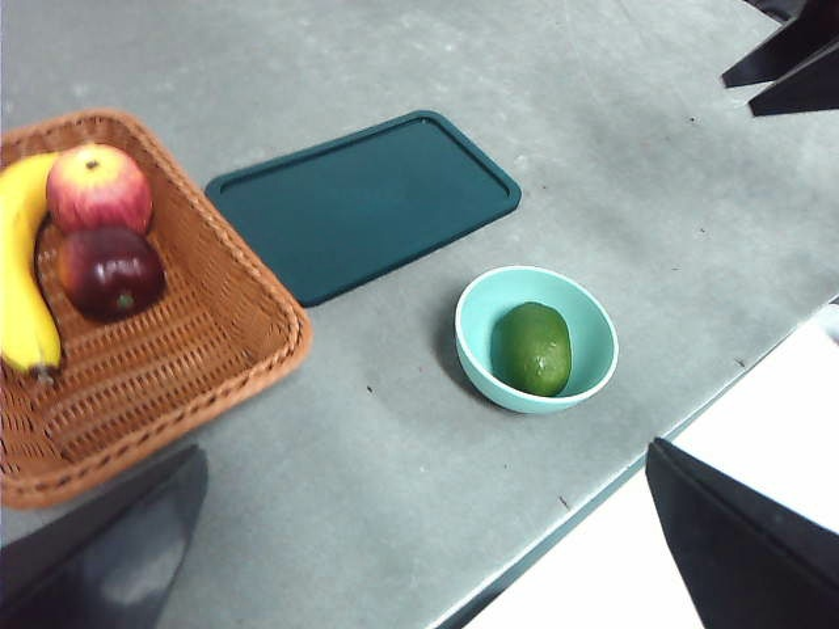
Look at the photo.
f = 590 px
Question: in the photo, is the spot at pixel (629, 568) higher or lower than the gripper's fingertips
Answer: lower

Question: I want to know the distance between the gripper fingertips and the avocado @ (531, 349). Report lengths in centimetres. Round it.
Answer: approx. 32 centimetres

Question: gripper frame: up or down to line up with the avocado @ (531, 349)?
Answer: down

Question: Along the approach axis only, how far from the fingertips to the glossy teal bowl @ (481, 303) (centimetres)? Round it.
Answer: approx. 33 centimetres

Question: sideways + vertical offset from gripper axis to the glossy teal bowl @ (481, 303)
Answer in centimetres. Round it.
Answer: right 4 centimetres, down 8 centimetres

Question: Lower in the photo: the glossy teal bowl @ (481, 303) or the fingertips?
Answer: the fingertips

